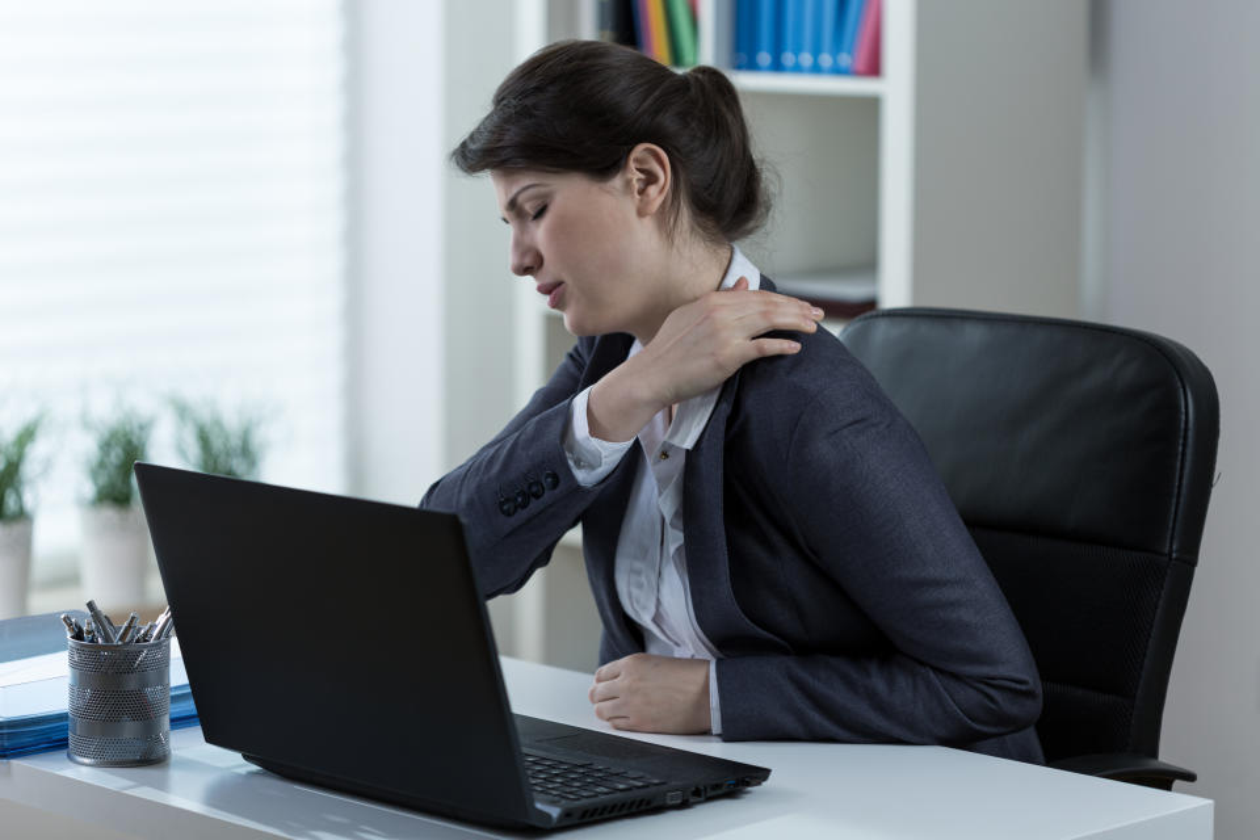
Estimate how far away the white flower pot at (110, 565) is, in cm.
543.9
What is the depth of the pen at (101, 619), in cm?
239.3
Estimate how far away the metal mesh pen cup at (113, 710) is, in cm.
239.0
